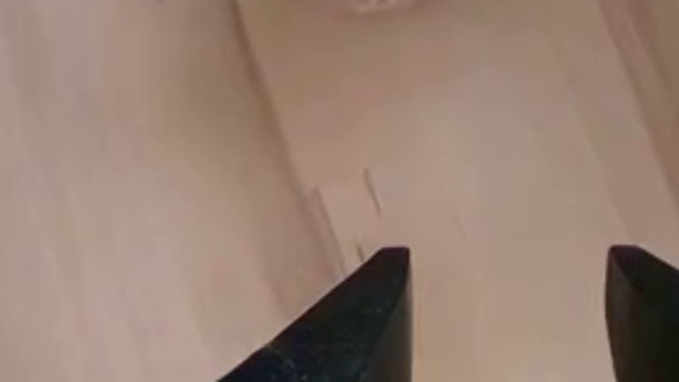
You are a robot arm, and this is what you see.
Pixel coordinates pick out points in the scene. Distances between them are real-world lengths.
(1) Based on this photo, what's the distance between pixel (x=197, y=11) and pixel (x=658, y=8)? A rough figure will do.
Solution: 6 inches
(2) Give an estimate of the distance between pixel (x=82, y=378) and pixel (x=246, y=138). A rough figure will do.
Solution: About 4 inches, straight-line.
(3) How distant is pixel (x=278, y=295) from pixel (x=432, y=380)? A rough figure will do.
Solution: The distance is about 2 inches.
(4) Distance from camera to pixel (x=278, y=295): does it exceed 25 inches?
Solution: No
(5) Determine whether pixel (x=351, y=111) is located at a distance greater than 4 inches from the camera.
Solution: Yes
